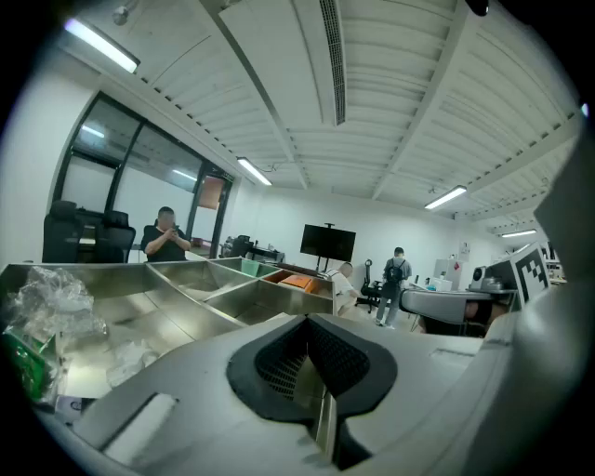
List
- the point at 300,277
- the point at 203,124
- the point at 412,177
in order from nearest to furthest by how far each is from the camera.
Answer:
the point at 300,277 < the point at 203,124 < the point at 412,177

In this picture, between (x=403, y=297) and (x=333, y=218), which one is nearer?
(x=403, y=297)

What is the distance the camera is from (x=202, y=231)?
2.905 meters

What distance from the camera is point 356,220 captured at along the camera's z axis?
3.336 metres

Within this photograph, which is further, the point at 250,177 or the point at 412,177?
the point at 250,177

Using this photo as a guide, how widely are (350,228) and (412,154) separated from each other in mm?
2075

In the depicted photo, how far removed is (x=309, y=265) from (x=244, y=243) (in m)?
1.635

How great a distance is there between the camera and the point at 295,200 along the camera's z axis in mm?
3652

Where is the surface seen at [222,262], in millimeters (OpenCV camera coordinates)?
(-293, 93, 492)

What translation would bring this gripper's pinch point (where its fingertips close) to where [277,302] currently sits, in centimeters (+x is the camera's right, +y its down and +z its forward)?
(-6.7, 12.1, 24.7)

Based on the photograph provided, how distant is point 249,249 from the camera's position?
3031 mm

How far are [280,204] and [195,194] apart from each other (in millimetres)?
2071

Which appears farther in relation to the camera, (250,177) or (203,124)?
(250,177)

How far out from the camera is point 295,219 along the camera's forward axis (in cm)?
360.3

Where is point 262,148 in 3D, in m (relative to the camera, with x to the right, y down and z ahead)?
(-0.708, -1.741, 2.384)

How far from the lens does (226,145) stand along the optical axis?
7.778 feet

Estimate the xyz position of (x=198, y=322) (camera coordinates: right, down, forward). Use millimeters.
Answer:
(-162, 135, 177)

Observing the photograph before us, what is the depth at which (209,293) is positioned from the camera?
12.94 inches

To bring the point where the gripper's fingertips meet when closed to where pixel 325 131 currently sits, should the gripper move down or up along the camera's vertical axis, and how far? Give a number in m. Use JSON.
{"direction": "up", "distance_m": 1.606}

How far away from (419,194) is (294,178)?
3.069m

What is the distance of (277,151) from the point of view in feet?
7.918

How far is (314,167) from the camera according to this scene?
9.167 ft

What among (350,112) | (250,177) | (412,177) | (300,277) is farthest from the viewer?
(250,177)

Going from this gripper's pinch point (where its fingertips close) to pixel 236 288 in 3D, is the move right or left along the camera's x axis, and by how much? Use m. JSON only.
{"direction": "left", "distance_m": 0.146}

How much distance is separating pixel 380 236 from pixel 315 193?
1.989 m

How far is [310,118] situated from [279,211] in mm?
2602

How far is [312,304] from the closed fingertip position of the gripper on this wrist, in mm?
254
